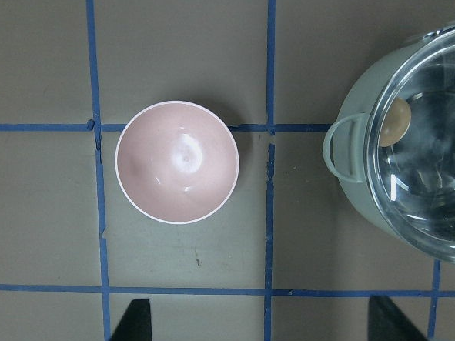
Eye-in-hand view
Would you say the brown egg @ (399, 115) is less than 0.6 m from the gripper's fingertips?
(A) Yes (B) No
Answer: (A)
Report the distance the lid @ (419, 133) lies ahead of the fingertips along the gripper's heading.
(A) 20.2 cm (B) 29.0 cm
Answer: (B)
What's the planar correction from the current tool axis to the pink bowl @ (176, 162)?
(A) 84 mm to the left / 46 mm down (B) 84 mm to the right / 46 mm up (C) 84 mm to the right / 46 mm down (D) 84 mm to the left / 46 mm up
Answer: (D)
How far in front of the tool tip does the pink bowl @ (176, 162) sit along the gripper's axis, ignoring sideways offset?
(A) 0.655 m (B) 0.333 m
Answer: (B)
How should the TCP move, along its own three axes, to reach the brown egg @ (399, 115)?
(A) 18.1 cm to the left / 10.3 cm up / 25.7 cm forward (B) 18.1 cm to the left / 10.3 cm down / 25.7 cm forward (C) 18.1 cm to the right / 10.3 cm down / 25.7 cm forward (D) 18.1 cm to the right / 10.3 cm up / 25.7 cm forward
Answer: (D)
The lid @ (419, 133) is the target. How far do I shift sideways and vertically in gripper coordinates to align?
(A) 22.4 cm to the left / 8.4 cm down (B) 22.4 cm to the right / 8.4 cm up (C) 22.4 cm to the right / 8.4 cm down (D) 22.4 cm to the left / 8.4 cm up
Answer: (B)
